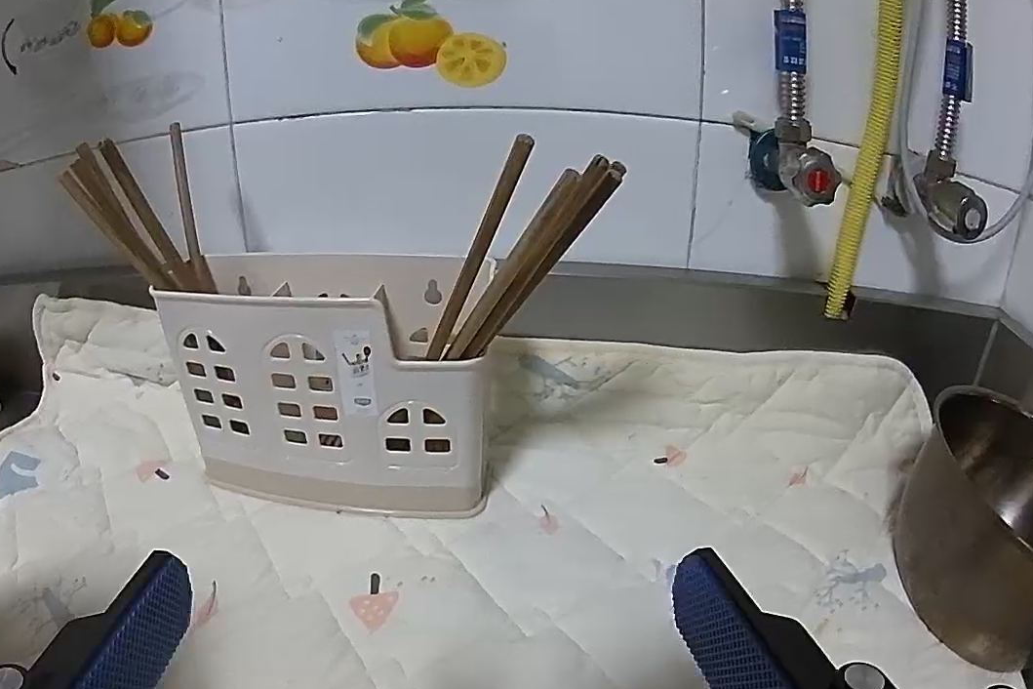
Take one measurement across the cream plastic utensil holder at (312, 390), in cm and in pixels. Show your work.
True span ≈ 15.3 cm
Edge pixels: (317, 505), (321, 256)
Span in the image = √((321 - 317)² + (505 - 256)²) = 249 px
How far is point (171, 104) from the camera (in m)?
0.389
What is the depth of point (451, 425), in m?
0.325
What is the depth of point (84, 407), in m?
0.449
